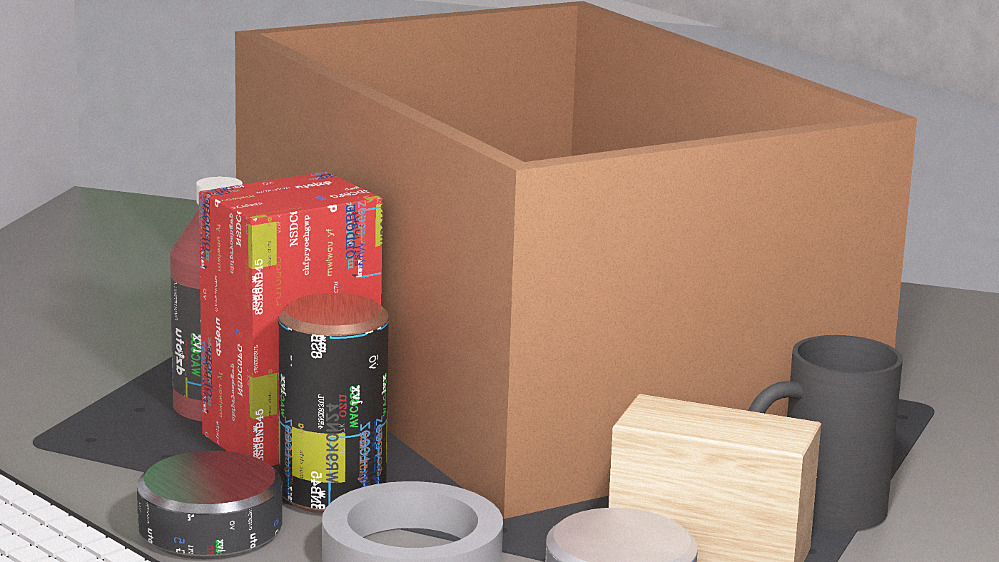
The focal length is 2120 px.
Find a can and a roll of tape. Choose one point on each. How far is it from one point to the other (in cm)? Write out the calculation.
Can: pixel (209, 504), depth: about 121.8 cm
Roll of tape: pixel (412, 512), depth: about 127.1 cm
Offset across the image: about 11.4 cm
Depth offset = 127.1 - 121.8 = 5.3 cm
Straight-line distance = sqrt(offset across the image^2 + depth offset^2) = sqrt(11.4^2 + 5.3^2) = 12.6 cm
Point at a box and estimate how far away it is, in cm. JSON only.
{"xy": [262, 274], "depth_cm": 130.7}
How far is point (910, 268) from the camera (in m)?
3.910
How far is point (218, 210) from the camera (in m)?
1.325
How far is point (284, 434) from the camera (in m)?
1.285
